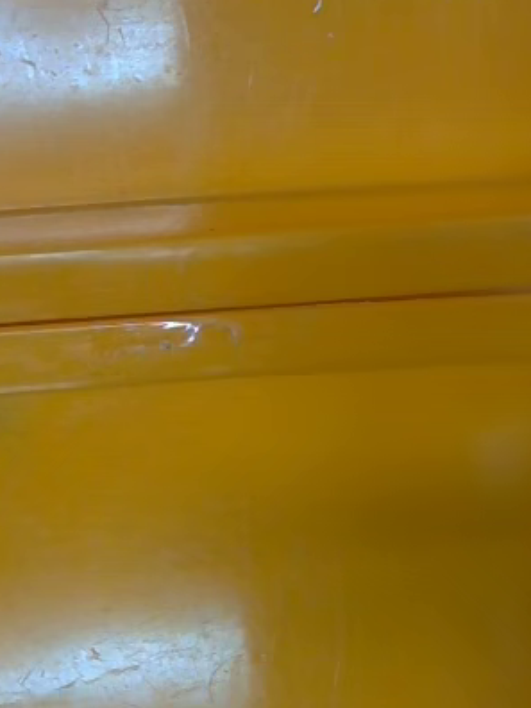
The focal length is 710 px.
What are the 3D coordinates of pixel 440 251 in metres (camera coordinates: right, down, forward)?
(0.036, -0.021, 0.148)

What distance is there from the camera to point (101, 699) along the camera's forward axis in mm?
250

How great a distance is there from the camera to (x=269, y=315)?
151 mm

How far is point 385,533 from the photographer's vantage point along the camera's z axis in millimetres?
235

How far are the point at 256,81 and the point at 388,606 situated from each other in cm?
17.7

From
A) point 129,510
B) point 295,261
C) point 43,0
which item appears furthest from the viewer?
point 129,510

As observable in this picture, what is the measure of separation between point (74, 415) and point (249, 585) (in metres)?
0.08

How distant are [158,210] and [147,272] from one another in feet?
0.21

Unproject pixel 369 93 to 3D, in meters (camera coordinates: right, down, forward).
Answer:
(0.029, -0.072, 0.201)

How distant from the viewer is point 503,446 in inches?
9.00

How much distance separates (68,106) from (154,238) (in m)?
0.07

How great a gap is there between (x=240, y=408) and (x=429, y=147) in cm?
9.5

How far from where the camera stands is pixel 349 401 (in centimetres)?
22.3

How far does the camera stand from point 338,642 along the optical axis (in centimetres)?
24.6

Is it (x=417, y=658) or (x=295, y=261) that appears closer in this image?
(x=295, y=261)

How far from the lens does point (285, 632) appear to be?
24.4 cm

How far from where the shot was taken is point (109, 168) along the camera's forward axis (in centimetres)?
20.4

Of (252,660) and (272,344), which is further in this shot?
(252,660)

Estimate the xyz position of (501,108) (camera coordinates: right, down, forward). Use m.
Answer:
(0.066, -0.069, 0.203)

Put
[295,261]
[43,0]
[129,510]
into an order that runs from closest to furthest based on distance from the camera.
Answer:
[295,261]
[43,0]
[129,510]

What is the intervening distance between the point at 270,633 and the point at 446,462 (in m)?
0.09

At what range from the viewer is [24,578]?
23.6 cm

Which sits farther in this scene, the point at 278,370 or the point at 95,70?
the point at 95,70
